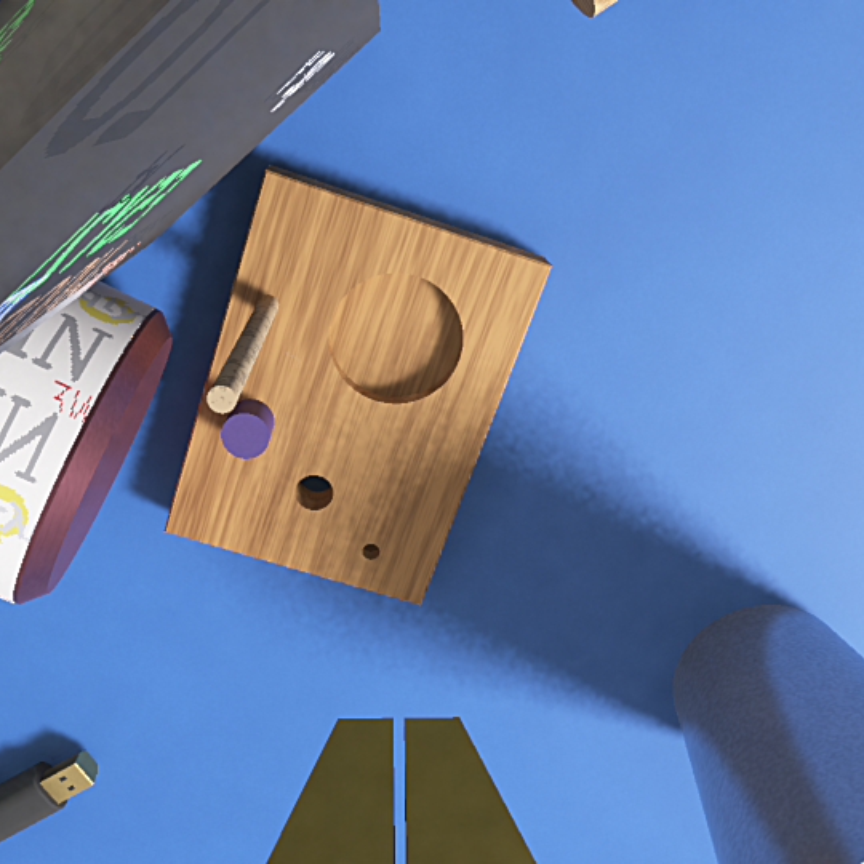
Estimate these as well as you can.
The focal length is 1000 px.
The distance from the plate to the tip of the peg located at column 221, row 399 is 0.067 m.
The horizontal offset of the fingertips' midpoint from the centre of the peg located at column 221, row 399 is 0.038 m.
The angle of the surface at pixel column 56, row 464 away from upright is 72 degrees.
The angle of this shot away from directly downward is 20 degrees.
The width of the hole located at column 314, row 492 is 0.009 m.
